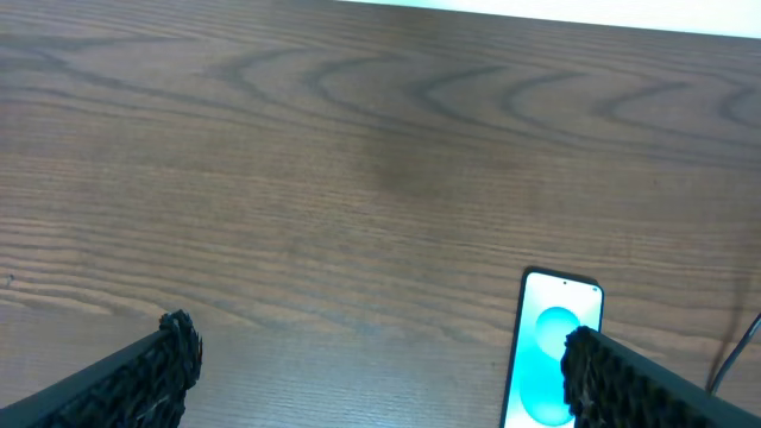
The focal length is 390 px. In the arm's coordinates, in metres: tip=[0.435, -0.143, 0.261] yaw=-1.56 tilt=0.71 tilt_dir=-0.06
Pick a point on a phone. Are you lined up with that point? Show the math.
Phone: pixel (561, 299)
Going straight down, the gripper lands at: (366, 322)
Gap right in the image ≈ 0.179 m
Gap up in the image ≈ 0.021 m
Image right, in the arm's axes = (cos(yaw), sin(yaw)) = (cos(-1.56), sin(-1.56)) = (0.011, -1.000)
Image up, in the arm's axes = (-sin(yaw), cos(yaw)) = (1.000, 0.011)
Move = gap right * image right + gap up * image up = 0.179 * (0.011, -1.000) + 0.021 * (1.000, 0.011) = (0.023, -0.179) m
Goal = tip + move = (0.435, -0.143) + (0.023, -0.179) = (0.458, -0.322) m
Distance to move = sqrt(0.023^2 + (-0.179)^2) = 0.180 m
Lined up (within 0.02 m)? 0.180 >= 0.02, so no
